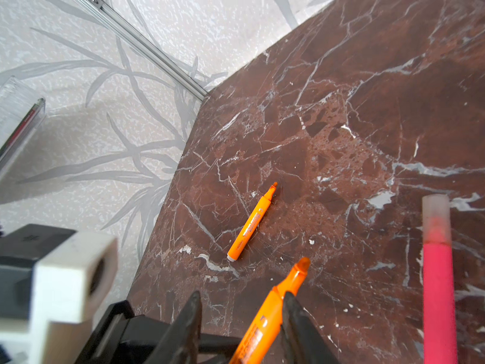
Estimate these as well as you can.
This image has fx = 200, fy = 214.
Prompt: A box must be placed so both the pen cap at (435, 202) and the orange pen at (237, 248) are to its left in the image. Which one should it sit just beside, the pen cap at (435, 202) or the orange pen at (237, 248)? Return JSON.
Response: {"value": "the pen cap"}

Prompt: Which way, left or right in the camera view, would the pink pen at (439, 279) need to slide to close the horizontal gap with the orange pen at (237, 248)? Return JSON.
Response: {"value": "left"}

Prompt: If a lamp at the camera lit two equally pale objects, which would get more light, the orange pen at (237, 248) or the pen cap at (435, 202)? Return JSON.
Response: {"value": "the pen cap"}

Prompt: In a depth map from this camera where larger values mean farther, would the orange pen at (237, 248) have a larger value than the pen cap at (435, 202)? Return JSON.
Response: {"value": "yes"}

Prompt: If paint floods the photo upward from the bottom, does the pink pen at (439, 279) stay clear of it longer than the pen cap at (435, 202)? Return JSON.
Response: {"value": "no"}

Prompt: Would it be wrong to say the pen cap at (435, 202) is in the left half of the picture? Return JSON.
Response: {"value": "yes"}

